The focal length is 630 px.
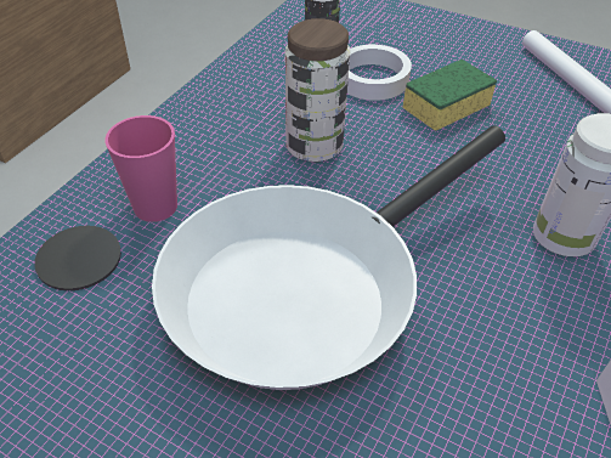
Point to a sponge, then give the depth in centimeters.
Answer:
(448, 94), 79.2 centimeters

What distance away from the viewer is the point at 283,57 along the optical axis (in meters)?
0.920

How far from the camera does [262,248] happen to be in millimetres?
651

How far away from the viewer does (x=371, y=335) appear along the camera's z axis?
0.576 metres

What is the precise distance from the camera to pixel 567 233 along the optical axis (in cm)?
62.9

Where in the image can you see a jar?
[316,89]

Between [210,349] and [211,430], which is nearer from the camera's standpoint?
[211,430]

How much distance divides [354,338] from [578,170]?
25.0cm

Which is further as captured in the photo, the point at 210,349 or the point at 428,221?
the point at 428,221

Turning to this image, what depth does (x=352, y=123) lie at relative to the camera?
0.811 meters

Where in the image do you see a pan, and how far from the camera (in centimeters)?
(295,278), 62.3 centimeters

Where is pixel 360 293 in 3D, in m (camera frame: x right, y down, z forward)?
(0.052, 0.063, 0.612)

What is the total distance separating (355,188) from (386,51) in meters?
0.261

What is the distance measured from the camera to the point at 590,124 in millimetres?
586

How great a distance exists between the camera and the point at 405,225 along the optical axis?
684 millimetres

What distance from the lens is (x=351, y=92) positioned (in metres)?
0.851

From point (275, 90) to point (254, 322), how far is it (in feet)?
1.277

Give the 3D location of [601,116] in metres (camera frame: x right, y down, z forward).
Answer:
(0.266, -0.101, 0.595)

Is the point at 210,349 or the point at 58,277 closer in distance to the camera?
the point at 210,349

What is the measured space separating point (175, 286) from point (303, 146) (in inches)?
9.45
